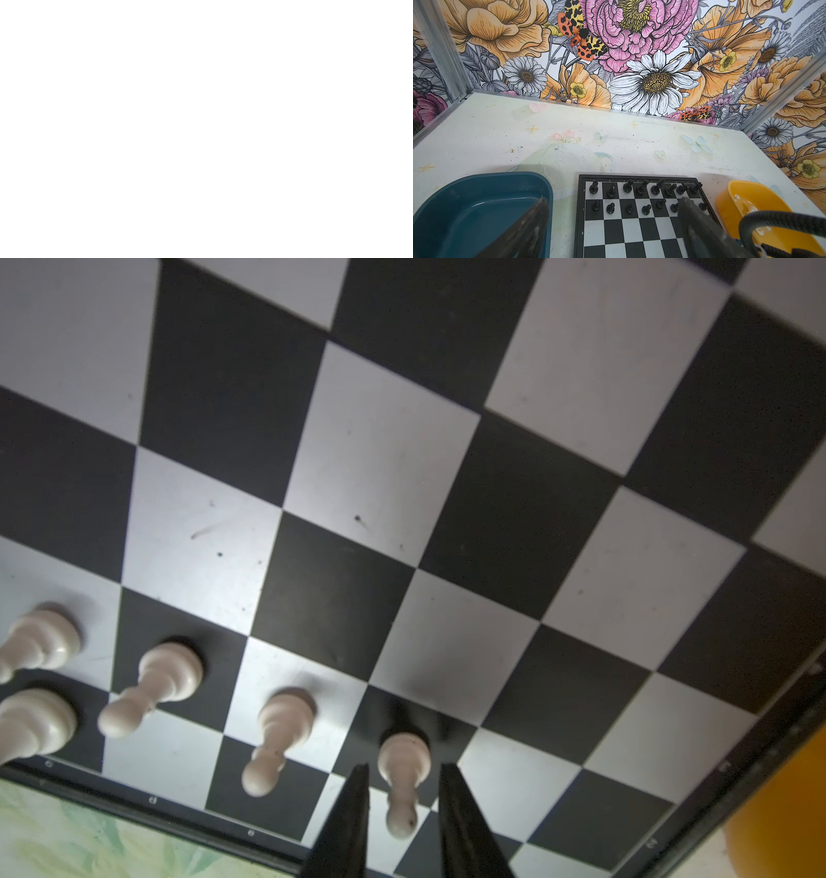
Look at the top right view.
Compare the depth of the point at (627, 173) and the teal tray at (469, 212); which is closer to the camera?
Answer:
teal tray at (469, 212)
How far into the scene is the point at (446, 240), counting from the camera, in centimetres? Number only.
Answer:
22
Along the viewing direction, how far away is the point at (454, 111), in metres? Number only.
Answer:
0.39
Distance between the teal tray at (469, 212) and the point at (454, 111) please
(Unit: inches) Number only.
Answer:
11
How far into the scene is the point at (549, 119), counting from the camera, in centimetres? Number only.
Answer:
46
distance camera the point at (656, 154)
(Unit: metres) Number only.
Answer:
0.46
